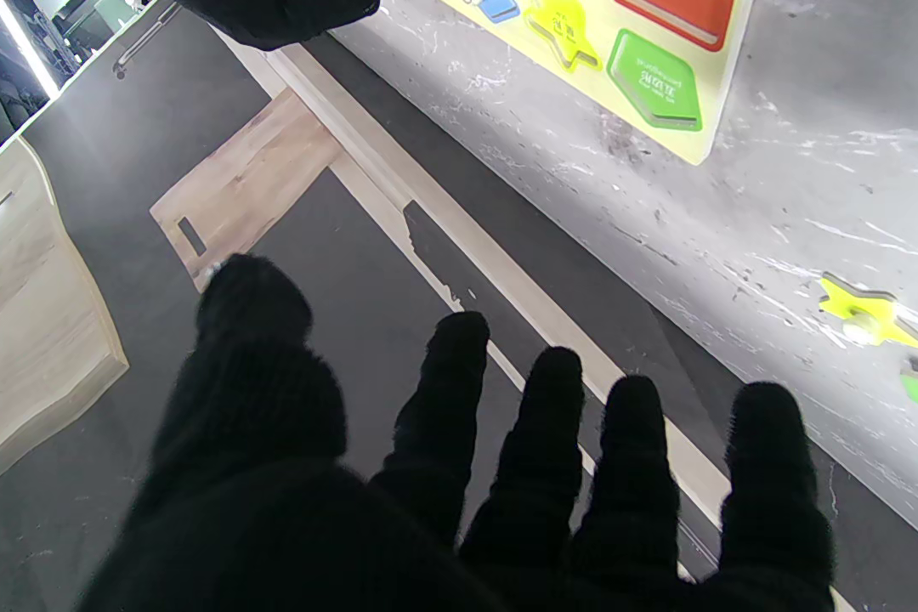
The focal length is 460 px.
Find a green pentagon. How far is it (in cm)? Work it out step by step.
Pixel: (653, 79)
Opposite edges: (609, 60), (701, 111)
Size in pixels = sqrt((701 - 609)^2 + (111 - 60)^2) = 105 px
Physical size ≈ 4.4 cm
Depth = focal length * physical size / size in pixels = 460 * 4.4 / 105 = 19.3 cm
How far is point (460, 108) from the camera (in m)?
0.394
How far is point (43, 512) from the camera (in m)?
0.550
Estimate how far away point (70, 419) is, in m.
0.583
